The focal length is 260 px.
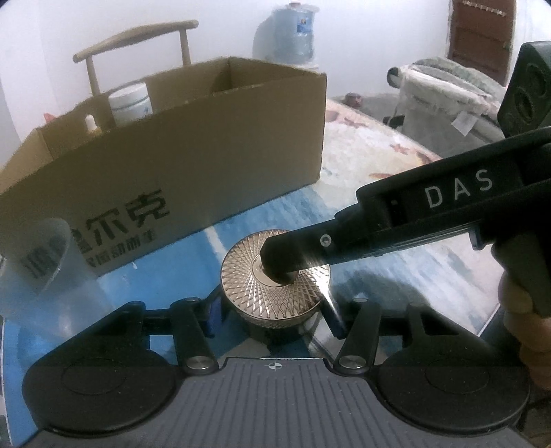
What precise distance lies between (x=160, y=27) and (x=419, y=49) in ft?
7.872

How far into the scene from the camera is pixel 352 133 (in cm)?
35.5

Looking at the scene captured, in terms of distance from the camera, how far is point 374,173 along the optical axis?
0.916 ft

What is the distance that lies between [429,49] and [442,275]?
9.474 feet

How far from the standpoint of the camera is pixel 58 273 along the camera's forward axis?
97mm

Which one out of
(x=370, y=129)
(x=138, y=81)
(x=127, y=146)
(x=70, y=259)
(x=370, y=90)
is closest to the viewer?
(x=70, y=259)

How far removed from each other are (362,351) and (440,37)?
3171 mm

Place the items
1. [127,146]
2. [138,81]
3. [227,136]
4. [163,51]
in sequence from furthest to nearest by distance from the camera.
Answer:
[163,51], [138,81], [227,136], [127,146]

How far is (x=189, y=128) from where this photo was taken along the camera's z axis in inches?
6.13

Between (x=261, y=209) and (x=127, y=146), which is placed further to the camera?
(x=261, y=209)

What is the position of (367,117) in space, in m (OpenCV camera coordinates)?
(0.161, -0.197, 0.405)

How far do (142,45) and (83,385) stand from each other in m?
1.684

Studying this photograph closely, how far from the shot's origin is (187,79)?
30.5cm

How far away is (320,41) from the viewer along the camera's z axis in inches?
57.31

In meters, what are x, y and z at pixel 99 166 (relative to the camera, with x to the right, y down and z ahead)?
(-0.114, -0.040, 0.134)

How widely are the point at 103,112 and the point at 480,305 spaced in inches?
18.42

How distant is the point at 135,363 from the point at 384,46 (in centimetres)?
244.2

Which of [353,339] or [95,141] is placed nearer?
[353,339]

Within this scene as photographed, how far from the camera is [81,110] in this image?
0.243 m

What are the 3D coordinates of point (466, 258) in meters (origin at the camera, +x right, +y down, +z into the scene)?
(0.174, 0.027, 0.187)

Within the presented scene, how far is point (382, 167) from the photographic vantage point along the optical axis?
28.8cm

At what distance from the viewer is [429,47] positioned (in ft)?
5.890

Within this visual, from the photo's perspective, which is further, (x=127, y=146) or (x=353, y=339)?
(x=127, y=146)
